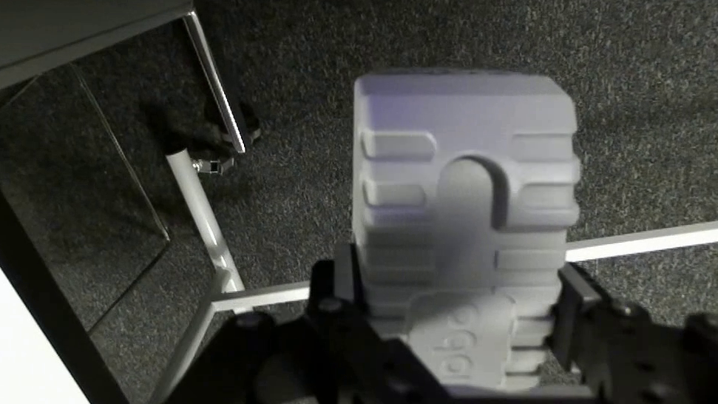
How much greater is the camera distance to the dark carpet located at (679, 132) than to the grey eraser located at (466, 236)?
819 mm
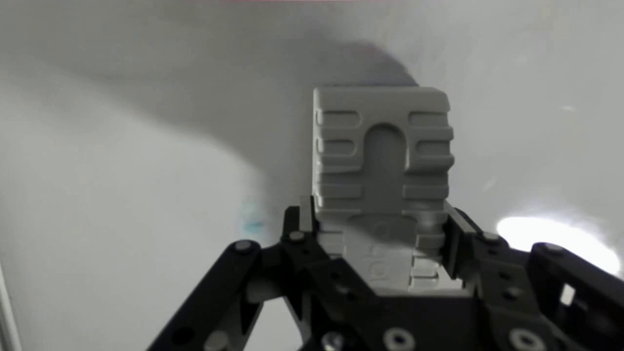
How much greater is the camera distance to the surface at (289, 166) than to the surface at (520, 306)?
105 mm
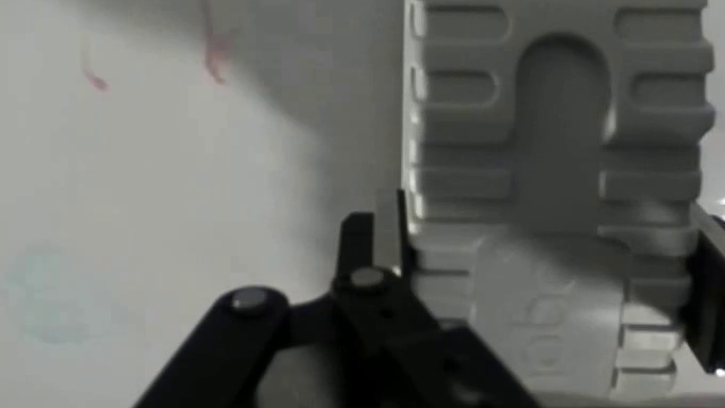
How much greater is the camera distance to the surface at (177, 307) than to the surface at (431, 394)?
113 mm
